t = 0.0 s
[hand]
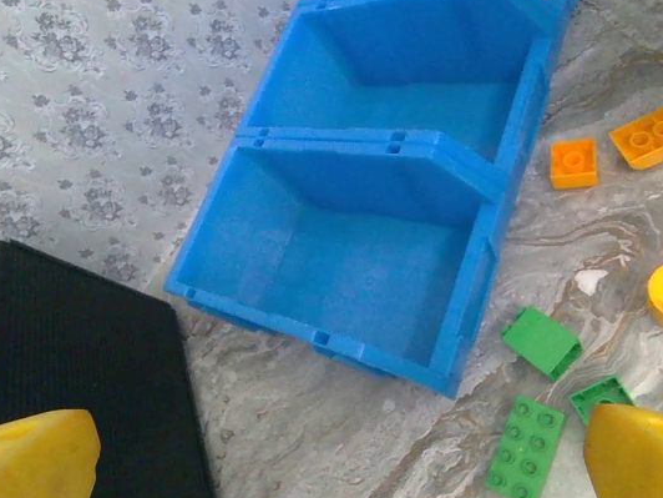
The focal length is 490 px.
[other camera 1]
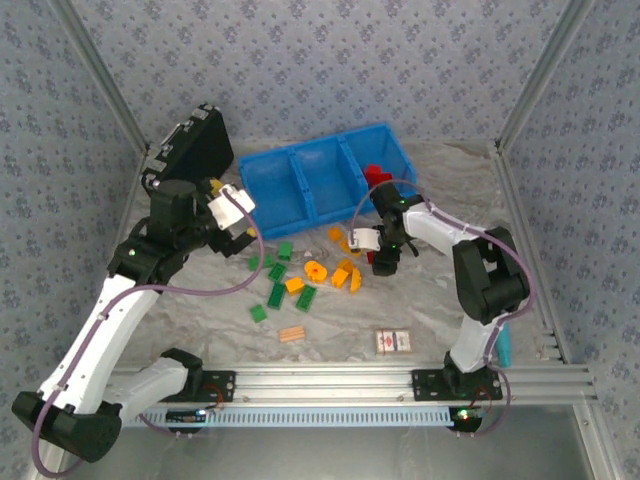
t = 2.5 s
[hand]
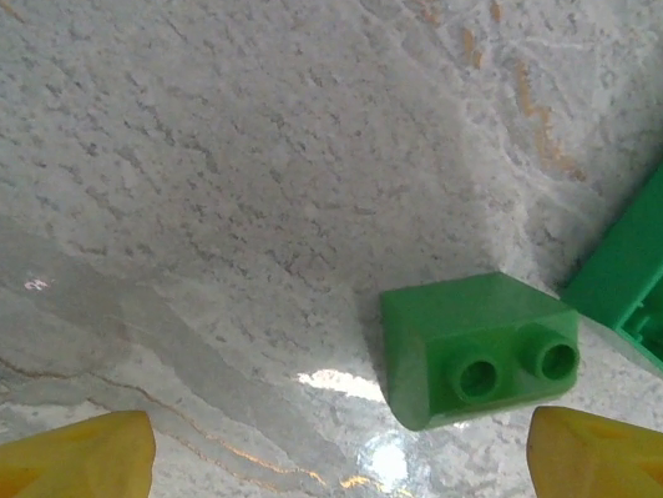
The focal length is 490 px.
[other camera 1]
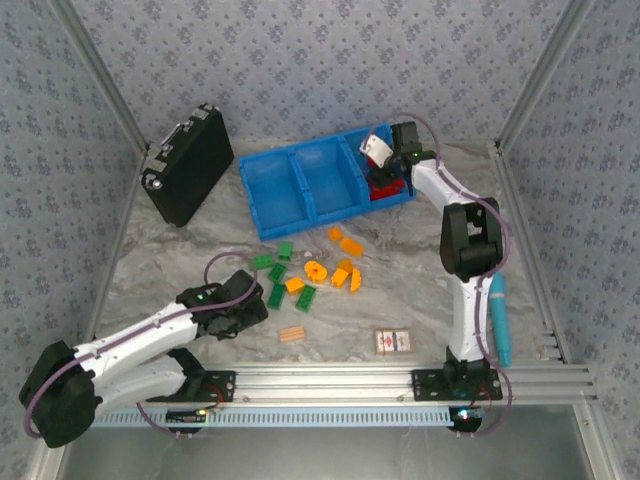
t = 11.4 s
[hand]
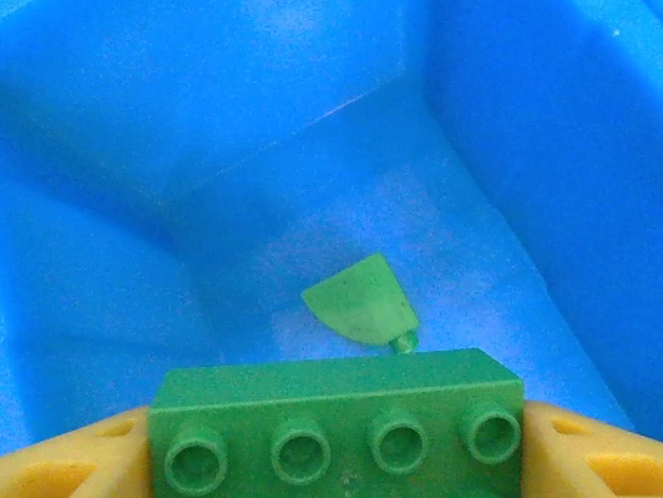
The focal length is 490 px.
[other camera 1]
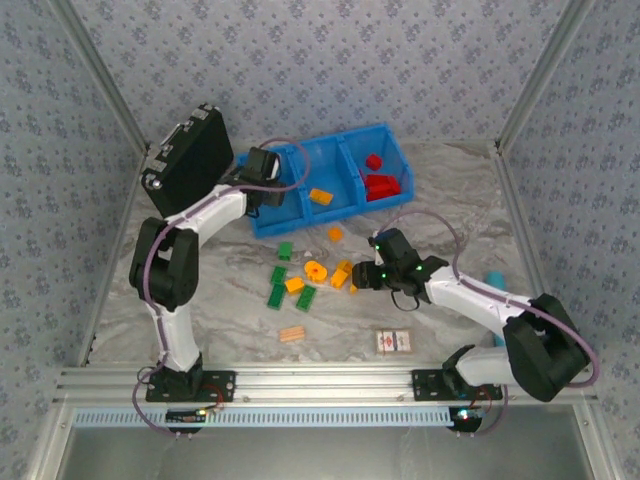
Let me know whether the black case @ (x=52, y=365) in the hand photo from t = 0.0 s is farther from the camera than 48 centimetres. No.
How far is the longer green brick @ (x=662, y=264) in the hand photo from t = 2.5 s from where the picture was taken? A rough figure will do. Roughly 10 centimetres from the viewpoint.
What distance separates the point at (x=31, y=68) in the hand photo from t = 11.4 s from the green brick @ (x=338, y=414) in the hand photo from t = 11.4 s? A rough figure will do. I get 13 centimetres.
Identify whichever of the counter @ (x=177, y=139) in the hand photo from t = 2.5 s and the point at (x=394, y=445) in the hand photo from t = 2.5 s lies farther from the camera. the point at (x=394, y=445) in the hand photo from t = 2.5 s
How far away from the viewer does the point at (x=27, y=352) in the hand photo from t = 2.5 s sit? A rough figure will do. Roughly 10 centimetres from the viewpoint.
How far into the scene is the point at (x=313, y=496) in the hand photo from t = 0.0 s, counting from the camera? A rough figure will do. 39 centimetres, roughly.
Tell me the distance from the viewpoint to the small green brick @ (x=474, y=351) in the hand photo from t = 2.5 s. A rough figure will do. Estimated at 9 centimetres.
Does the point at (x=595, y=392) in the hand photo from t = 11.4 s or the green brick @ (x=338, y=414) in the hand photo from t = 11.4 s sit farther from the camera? The point at (x=595, y=392) in the hand photo from t = 11.4 s, I'd say.
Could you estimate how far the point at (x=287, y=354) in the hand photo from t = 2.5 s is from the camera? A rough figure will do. 11 centimetres, roughly.
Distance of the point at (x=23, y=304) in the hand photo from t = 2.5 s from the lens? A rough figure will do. Somewhere near 10 centimetres.
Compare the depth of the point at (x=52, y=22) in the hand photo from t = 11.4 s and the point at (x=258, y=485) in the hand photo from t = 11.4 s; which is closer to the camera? That's the point at (x=258, y=485) in the hand photo from t = 11.4 s.
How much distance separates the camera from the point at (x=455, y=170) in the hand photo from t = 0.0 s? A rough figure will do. 34 centimetres from the camera.
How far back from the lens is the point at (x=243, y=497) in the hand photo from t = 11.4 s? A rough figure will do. Somewhere near 8 centimetres.
